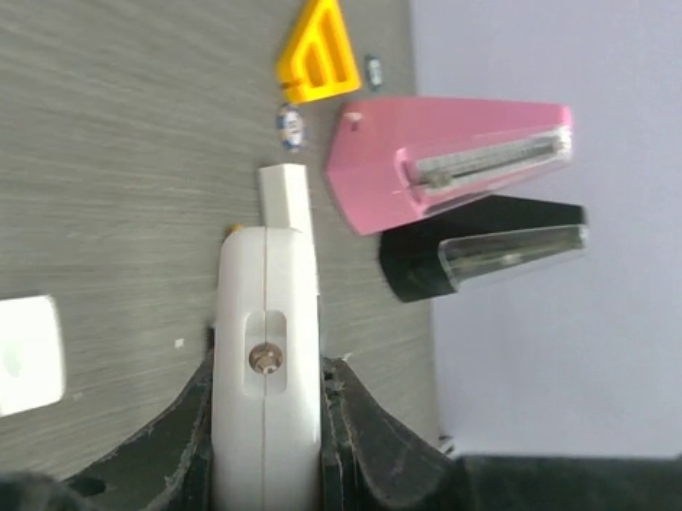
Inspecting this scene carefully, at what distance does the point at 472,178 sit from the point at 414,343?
0.260 meters

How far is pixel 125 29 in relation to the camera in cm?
34.5

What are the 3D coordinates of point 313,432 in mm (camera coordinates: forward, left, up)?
(94, 4, -27)

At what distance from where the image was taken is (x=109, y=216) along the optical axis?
0.320 m

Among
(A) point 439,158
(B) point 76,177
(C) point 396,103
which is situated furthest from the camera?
(C) point 396,103

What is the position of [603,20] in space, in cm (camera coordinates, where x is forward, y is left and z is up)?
(79.0, -31.2, 28.0)

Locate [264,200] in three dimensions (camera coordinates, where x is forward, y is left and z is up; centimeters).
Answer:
(46.0, 5.7, 4.0)

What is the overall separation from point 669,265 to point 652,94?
7.88 inches

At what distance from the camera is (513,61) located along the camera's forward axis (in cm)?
82.8

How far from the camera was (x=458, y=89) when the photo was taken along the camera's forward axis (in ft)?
2.805

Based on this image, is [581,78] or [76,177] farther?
[581,78]

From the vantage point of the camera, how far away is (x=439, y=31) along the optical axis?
2.844 ft

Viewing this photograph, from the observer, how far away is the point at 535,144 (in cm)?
53.4

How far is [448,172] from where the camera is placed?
56.2 cm

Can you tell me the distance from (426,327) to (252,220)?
417 mm

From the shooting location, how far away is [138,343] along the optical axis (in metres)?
0.331

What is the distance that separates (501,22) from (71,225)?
27.40 inches

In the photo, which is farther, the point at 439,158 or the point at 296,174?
the point at 439,158

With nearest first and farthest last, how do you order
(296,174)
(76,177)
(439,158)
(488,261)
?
(76,177), (296,174), (439,158), (488,261)

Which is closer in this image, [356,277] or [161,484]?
[161,484]

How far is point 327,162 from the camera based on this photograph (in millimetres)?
570

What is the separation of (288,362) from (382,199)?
484 millimetres

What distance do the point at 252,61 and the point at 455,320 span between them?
1.621 feet
